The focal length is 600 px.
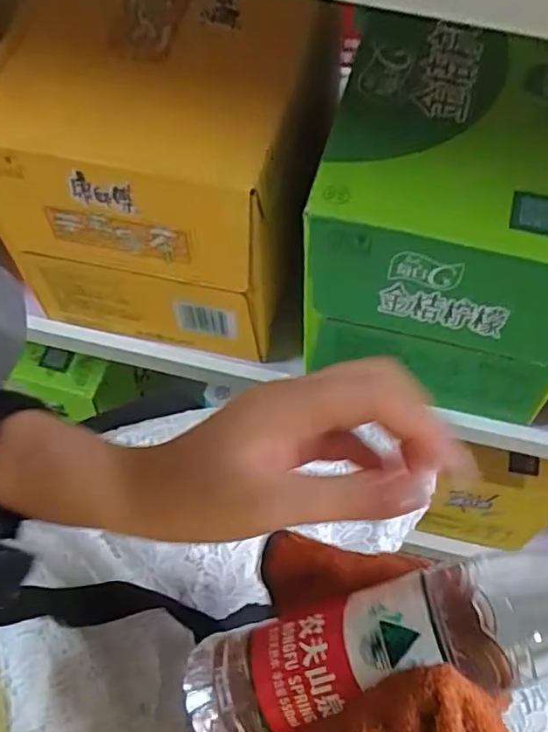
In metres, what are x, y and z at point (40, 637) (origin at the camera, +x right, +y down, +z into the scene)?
(-0.142, 0.167, 0.341)

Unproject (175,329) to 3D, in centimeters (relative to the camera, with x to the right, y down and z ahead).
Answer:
(-9.8, -2.1, 65.8)

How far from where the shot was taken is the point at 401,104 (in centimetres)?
56.7

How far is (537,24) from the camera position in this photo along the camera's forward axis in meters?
0.349

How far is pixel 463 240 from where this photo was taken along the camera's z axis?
1.558 ft

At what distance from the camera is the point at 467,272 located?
1.614 ft

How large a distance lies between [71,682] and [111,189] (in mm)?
379

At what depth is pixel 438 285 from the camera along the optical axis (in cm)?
50.7

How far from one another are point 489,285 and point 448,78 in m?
0.189

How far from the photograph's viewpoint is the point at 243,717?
0.834 feet

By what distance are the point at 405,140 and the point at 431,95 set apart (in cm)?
5.2

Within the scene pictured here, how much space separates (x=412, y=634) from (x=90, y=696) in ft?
0.733

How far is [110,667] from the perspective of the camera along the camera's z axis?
0.382 meters

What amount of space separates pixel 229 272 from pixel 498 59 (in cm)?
28.9

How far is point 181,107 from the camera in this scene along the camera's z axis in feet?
1.896

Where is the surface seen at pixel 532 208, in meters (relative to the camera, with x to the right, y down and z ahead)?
(0.197, -0.105, 0.491)

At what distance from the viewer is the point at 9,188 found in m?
0.566

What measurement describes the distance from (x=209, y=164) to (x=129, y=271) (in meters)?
0.134
